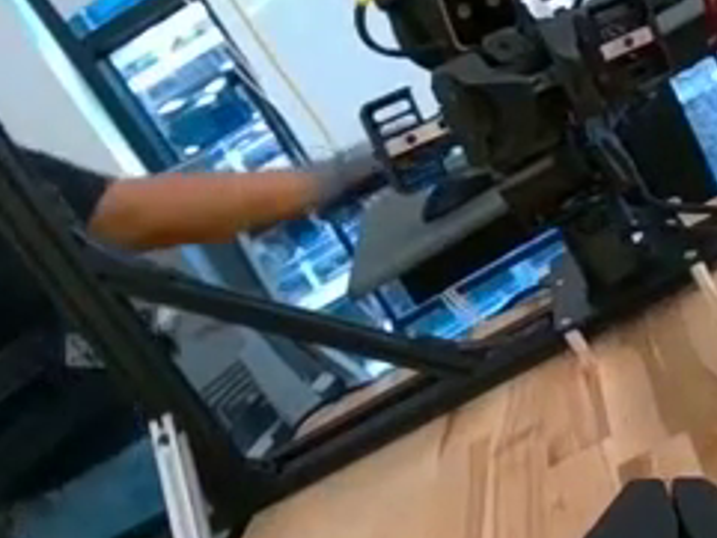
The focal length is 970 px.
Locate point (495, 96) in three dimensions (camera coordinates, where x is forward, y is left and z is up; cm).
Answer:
(53.6, -7.6, 9.4)

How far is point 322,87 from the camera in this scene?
11.879 ft

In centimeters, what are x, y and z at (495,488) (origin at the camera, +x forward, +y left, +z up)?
(58.8, -8.5, -13.7)

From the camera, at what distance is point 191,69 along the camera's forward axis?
12.424 ft

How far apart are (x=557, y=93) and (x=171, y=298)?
35.6cm

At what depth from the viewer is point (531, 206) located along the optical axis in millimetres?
696

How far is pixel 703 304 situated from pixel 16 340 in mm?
642

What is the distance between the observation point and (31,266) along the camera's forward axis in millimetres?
782

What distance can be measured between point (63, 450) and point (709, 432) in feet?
2.174

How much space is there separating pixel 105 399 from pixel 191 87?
115.81 inches

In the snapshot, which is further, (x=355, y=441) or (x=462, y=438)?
(x=355, y=441)

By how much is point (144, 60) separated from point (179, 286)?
3204 mm

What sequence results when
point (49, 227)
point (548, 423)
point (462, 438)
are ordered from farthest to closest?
point (49, 227), point (462, 438), point (548, 423)

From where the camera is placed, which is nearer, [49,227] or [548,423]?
[548,423]

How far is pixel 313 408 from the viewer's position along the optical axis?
3.117ft

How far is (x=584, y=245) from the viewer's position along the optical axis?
28.01 inches

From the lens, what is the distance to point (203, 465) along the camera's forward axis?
2.674 ft

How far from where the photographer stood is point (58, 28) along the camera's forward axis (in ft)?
12.772

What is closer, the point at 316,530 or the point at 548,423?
the point at 548,423

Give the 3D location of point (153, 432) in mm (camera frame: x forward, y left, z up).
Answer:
(805, 156, -131)

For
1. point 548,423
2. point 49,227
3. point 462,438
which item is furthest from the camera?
point 49,227

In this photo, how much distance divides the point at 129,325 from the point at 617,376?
1.241 feet

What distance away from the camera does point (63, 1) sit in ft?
12.648
